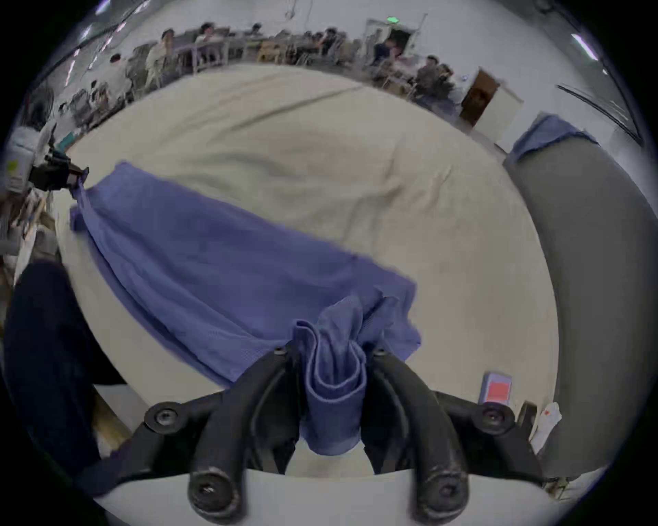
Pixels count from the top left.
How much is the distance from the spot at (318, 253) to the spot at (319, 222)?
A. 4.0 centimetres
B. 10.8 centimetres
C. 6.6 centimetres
C
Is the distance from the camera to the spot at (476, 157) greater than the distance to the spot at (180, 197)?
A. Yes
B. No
A
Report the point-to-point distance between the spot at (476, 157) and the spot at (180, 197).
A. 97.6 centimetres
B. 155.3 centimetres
A
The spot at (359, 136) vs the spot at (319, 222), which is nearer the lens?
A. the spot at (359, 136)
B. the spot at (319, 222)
B
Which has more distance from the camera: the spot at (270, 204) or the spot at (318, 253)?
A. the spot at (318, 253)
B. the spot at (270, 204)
B
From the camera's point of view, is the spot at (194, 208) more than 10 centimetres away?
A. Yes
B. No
A
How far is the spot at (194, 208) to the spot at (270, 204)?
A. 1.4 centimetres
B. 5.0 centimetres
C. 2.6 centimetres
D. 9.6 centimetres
D
